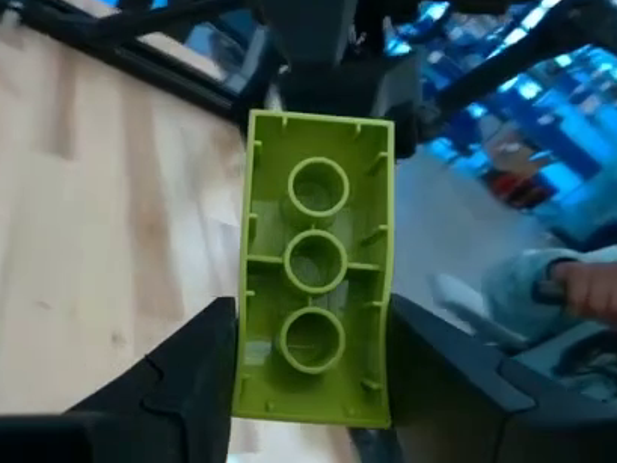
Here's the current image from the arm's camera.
* **the small yellow-green plastic brick at (316, 287) depth from viewpoint:** 10.5 cm
* **straight-line distance the spot at pixel (128, 380) to the spot at pixel (174, 299):** 33.4 cm
* **nearest to cam (the spot at pixel (128, 380)|the spot at pixel (24, 409)):** the spot at pixel (128, 380)
